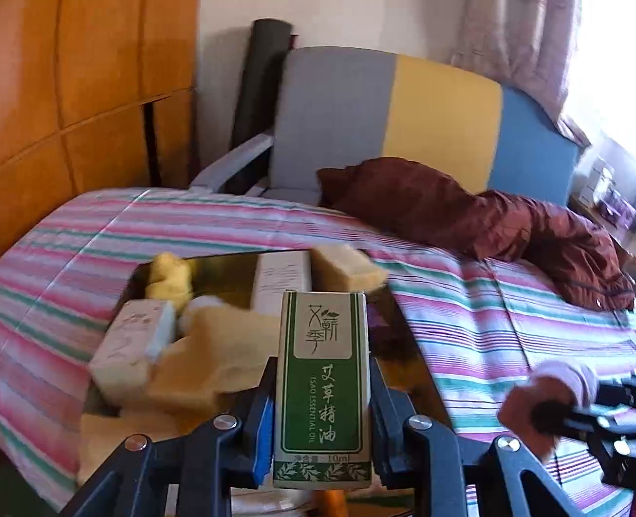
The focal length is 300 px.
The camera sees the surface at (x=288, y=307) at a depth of 0.106m.
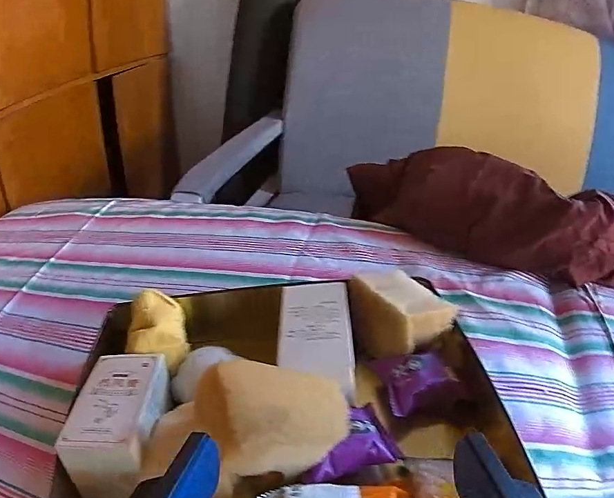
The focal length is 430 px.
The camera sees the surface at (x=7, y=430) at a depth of 0.267m.
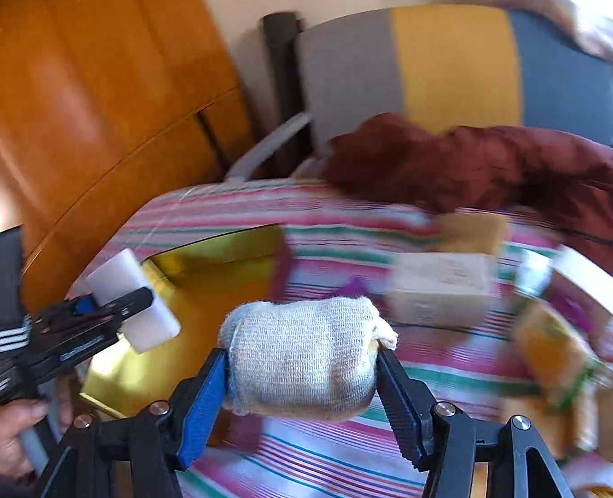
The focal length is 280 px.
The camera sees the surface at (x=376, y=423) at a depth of 0.195m.
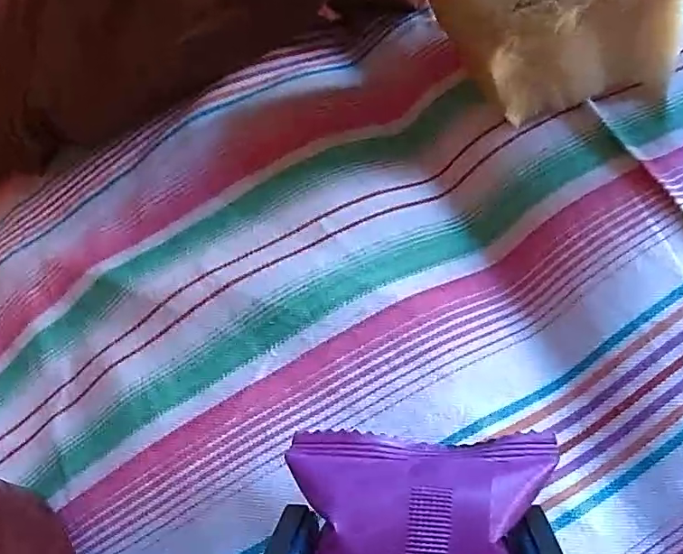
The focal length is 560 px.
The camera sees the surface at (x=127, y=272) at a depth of 0.176m.
